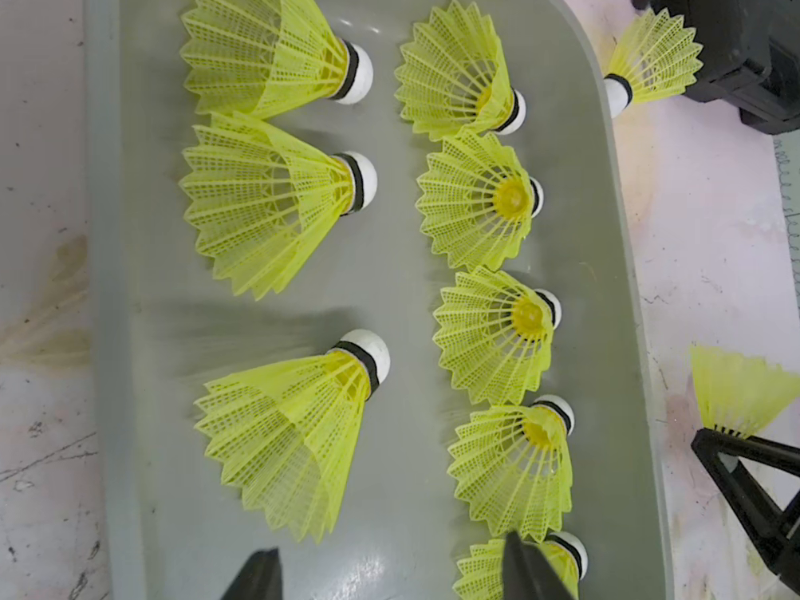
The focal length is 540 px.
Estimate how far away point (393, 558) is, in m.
0.251
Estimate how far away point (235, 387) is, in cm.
20.0
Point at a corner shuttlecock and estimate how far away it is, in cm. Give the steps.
Position in the image: (456, 94)
Edges: (399, 100), (503, 57)
Size in pixels = √((503 - 399)² + (100 - 57)²) = 113 px
Real size ≈ 5.7 cm
Distance = focal length × real size / size in pixels = 540 × 5.7 / 113 = 27.2 cm
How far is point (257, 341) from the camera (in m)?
0.225
